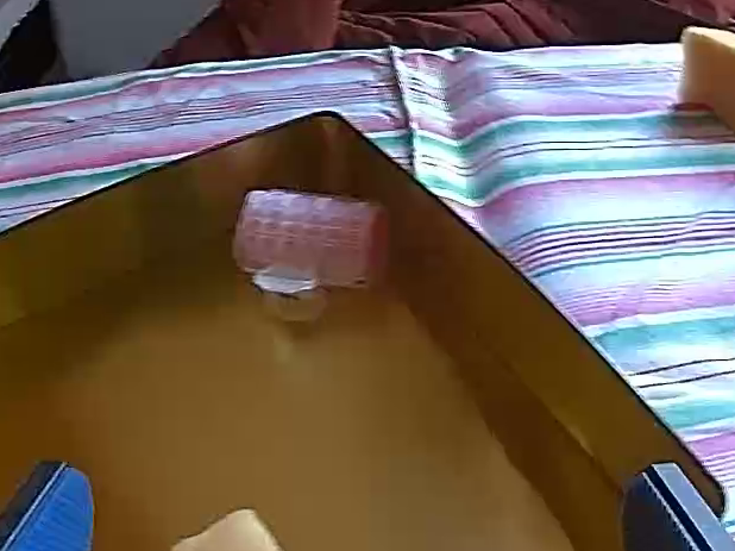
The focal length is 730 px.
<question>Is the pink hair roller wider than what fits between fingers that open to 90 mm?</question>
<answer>no</answer>
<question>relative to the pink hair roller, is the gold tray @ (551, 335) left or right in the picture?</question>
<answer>right</answer>
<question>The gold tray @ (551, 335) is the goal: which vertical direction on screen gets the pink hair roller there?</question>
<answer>down</answer>
